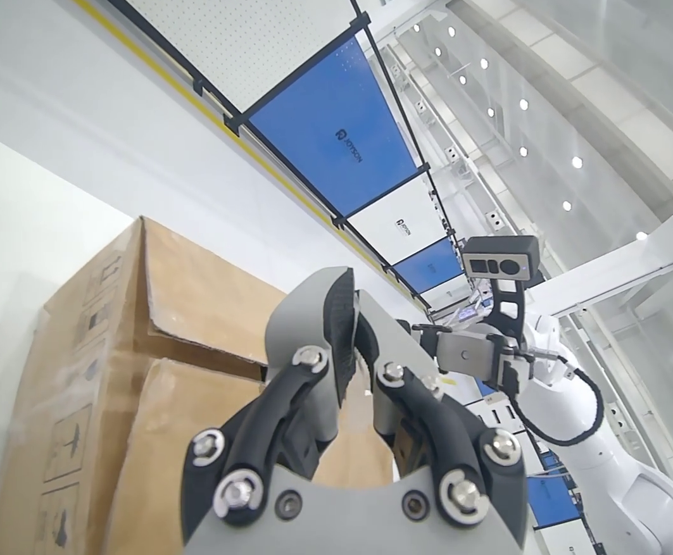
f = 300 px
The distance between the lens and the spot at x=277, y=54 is two hundred centimetres.
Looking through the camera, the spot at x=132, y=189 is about one hundred twenty-five centimetres away.
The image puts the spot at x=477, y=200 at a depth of six hundred forty-nine centimetres.
